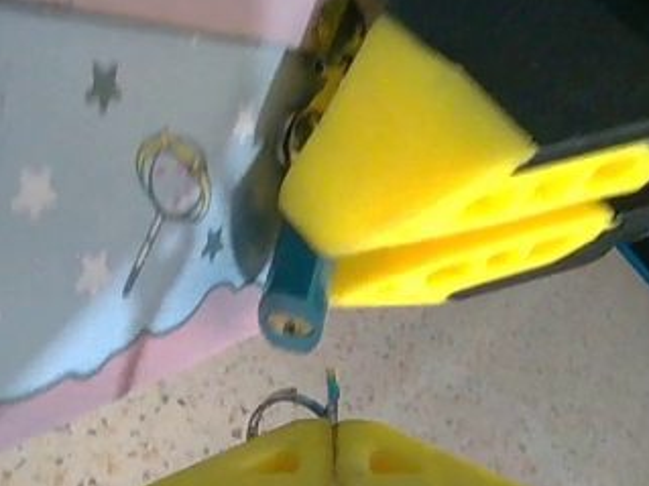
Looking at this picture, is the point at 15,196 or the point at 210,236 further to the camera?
the point at 210,236

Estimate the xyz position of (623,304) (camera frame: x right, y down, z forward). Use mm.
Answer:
(216, 44, 577)

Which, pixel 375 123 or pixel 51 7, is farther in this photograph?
pixel 375 123

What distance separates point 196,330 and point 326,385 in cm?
15.8

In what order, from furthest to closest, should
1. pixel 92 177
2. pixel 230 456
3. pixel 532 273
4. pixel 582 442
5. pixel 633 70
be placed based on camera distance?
pixel 582 442
pixel 532 273
pixel 633 70
pixel 92 177
pixel 230 456

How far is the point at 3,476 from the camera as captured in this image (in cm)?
19.5

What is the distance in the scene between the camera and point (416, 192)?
5.00 inches

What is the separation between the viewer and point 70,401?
0.388 feet

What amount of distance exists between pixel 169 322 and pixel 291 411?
14.9 cm

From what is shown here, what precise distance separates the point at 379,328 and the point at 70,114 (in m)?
0.256

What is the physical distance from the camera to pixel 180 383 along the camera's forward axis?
251 mm

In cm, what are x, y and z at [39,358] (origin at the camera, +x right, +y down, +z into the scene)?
(-3.9, 1.6, 10.9)

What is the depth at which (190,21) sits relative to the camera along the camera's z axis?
0.364 feet

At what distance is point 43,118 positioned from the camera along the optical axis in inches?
3.78

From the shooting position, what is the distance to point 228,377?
0.874 ft

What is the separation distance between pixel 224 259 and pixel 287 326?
0.016m

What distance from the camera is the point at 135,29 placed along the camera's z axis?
4.03 inches

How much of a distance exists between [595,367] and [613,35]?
0.374 metres

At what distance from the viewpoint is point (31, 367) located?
109 mm

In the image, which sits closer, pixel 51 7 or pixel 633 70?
pixel 51 7

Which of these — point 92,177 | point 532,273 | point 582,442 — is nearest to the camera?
point 92,177

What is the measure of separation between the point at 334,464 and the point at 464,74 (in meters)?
0.071

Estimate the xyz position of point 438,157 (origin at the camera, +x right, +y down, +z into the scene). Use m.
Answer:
(0.018, -0.014, 0.125)
